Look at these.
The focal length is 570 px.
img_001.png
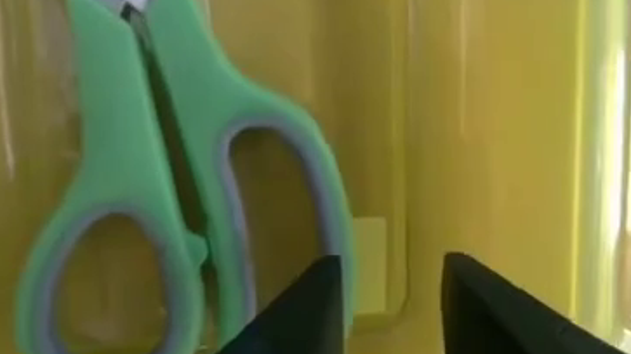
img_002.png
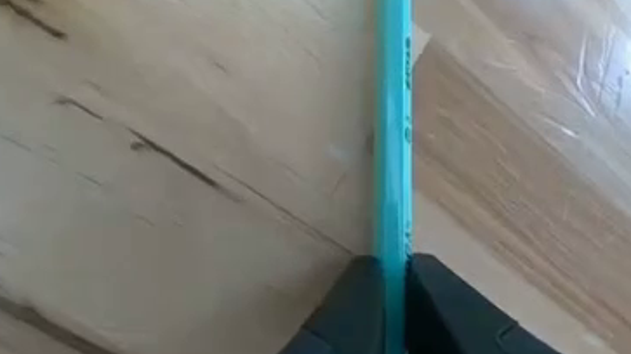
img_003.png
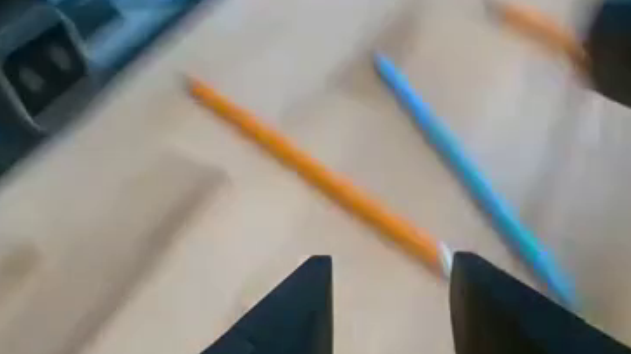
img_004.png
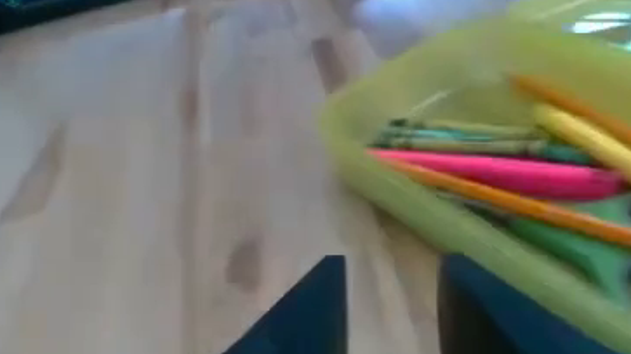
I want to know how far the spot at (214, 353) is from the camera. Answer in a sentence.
The camera is separated from the spot at (214, 353) by 24 cm.
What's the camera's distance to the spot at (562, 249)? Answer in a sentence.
The camera sees the spot at (562, 249) at a depth of 23 cm.
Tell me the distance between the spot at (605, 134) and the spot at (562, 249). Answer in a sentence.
The direct distance between the spot at (605, 134) and the spot at (562, 249) works out to 7 cm.
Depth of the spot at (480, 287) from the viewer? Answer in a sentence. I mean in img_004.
The spot at (480, 287) is at a depth of 9 cm.
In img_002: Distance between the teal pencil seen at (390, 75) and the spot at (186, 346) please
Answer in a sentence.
A string stretched from the teal pencil seen at (390, 75) to the spot at (186, 346) would measure 6 cm.
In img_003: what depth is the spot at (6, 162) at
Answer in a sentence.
The spot at (6, 162) appears at a camera distance of 27 cm.
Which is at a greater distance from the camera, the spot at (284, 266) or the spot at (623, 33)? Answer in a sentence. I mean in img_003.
For the spot at (284, 266) versus the spot at (623, 33), the deeper object is the spot at (284, 266).
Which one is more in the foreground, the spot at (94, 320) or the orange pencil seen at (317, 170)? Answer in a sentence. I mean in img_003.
In the depth comparison of the spot at (94, 320) and the orange pencil seen at (317, 170), the closer one is the spot at (94, 320).
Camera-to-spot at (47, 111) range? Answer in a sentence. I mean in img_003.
Along the camera's viewing axis, the spot at (47, 111) is 27 cm out.
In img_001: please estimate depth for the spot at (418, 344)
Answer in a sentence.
The spot at (418, 344) is at a depth of 15 cm.
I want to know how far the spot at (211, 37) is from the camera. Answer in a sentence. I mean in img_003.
The camera sees the spot at (211, 37) at a depth of 33 cm.
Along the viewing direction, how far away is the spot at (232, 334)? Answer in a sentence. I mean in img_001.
The spot at (232, 334) lies at roughly 14 cm from the camera.
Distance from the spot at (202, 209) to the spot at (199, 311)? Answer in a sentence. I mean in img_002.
In the real scene, the spot at (199, 311) and the spot at (202, 209) are separated by 2 cm, point to point.
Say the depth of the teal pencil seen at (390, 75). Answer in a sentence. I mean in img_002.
The estimated depth of the teal pencil seen at (390, 75) from the camera is 11 cm.
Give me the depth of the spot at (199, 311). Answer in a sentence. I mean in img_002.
The distance between the lens and the spot at (199, 311) is 10 cm.
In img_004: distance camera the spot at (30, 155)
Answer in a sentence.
The z-distance from the camera to the spot at (30, 155) is 40 cm.
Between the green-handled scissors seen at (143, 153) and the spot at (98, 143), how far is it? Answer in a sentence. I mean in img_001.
The direct distance between the spot at (98, 143) and the green-handled scissors seen at (143, 153) works out to 1 cm.
